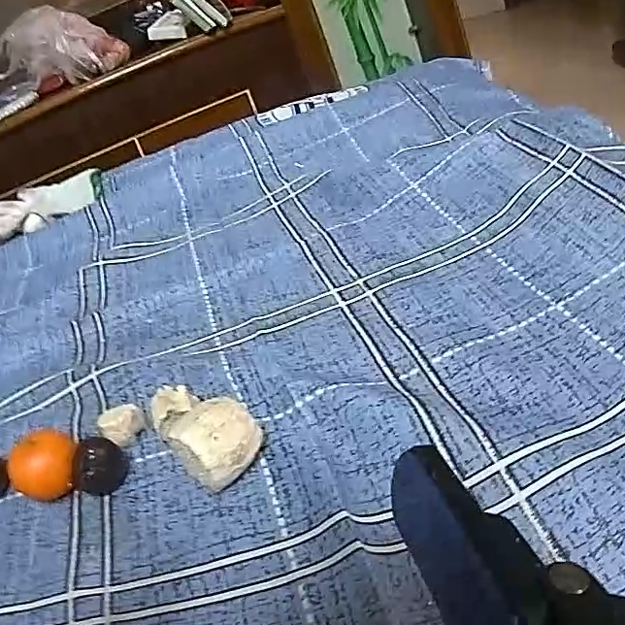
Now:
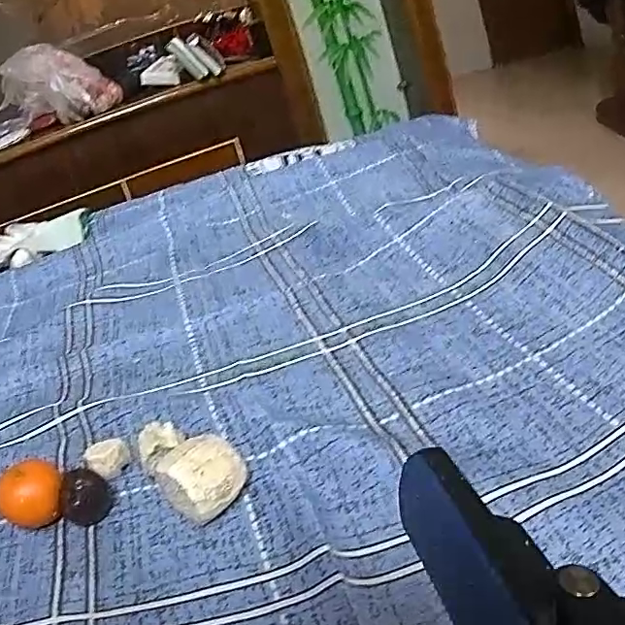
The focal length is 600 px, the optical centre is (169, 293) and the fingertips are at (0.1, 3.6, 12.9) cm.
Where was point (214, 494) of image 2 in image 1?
[229, 460]
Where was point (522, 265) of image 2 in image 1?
[542, 209]
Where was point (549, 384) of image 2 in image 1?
[574, 335]
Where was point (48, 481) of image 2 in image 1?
[61, 452]
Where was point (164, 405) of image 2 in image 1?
[178, 366]
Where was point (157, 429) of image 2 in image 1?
[170, 393]
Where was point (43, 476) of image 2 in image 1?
[56, 447]
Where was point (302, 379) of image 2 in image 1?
[318, 335]
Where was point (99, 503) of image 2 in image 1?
[113, 472]
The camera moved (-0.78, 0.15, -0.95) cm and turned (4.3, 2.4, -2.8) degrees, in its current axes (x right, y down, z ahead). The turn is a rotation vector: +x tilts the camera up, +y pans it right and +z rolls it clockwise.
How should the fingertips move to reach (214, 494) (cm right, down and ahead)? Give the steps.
In image 1: (229, 460)
Lens distortion: small
Corrected for the turn = (229, 460) rotated by (-4.3, -2.4, 2.8) degrees = (195, 511)
Disparity in x = 195 - 214 = -19 px
Pixels from centre = 195 - 169 = 26 px
Depth = (focal length · move right - pixels from centre · move ahead) / disparity = (600 · (-0.78) - 26 · (-0.95)) / (-19) = (-468 - (-24.7)) / (-19) = -443.3 / (-19) = 23.3 cm
Right of the camera ≈ 1.8 cm
Down from the camera ≈ 8.2 cm
From the fingertips = (right, down, depth) - fingertips = (1.8, 8.2, 23.3) - (0.1, 3.6, 12.9) = (1.7, 4.6, 10.4) cm
Would the fingertips close on that exact spot? no
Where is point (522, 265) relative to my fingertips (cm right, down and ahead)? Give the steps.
In image 1: (542, 209)
Lens distortion: too large to triangulate
Depth by eye ≈ 29.9 cm
Right of the camera ≈ 20.1 cm
Down from the camera ≈ -1.6 cm
From the fingertips = (right, down, depth) - fingertips = (20.1, -1.6, 29.9) - (0.1, 3.6, 12.9) = (20.0, -5.2, 17.0) cm
Would the fingertips close on that exact spot? no
